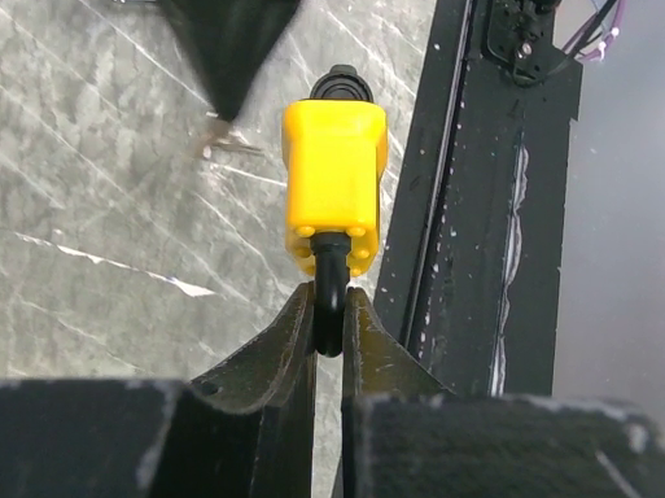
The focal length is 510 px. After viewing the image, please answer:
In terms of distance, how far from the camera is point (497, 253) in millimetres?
388

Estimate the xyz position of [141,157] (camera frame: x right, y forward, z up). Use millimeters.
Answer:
(-114, 308, 55)

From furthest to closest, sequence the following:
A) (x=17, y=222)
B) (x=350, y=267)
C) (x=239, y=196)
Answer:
(x=239, y=196) > (x=17, y=222) > (x=350, y=267)

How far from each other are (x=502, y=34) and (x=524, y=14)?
38mm

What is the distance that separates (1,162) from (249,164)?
0.14 meters

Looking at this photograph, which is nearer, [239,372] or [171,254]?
[239,372]

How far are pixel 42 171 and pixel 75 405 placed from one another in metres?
0.29

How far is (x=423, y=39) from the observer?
0.41m

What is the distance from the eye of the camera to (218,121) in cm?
33.1

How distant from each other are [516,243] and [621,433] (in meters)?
0.38

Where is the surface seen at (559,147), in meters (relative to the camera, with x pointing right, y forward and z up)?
(0.201, 0.436, 0.090)

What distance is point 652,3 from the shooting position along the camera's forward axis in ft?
1.78

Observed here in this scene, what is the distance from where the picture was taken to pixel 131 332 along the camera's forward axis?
28.7 cm

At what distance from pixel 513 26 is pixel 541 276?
0.23 meters

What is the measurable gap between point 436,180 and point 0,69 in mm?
289

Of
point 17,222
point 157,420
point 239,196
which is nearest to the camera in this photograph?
point 157,420

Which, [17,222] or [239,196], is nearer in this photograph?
[17,222]

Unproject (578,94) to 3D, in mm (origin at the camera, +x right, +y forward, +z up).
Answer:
(232, 461, 146)

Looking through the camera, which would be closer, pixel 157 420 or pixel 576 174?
pixel 157 420

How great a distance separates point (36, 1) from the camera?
0.30 metres

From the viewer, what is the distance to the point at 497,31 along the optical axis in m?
0.43

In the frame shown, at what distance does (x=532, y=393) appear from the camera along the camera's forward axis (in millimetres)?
371

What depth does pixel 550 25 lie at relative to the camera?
18.08 inches
